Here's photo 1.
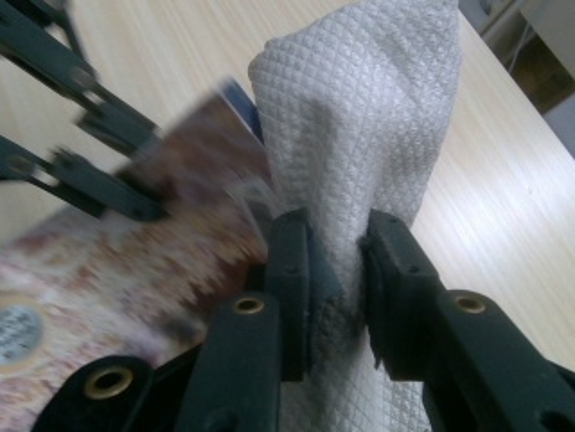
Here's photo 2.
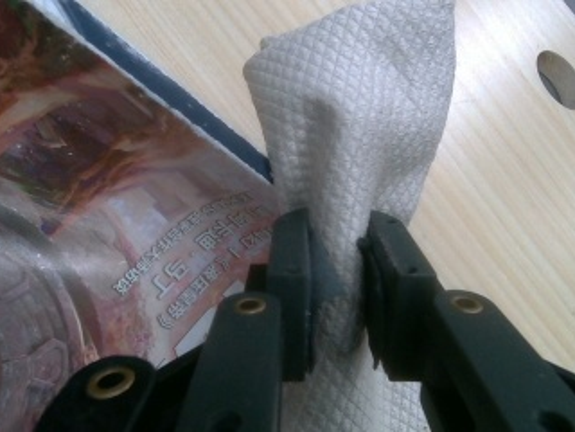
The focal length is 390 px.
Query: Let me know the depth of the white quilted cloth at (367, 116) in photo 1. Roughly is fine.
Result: 4in
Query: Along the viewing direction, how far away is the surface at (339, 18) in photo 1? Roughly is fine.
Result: 4in
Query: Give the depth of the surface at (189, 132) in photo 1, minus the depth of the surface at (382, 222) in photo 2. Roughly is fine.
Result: 1in
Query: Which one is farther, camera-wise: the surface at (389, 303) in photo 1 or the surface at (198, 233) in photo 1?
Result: The surface at (198, 233) in photo 1
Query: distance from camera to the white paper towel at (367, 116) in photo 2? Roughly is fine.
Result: 4in
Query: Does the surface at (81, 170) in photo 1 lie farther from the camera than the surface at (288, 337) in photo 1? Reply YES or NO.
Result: YES
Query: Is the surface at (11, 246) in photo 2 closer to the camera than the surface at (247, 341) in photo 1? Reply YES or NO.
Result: NO
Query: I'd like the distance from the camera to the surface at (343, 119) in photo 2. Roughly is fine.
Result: 3in
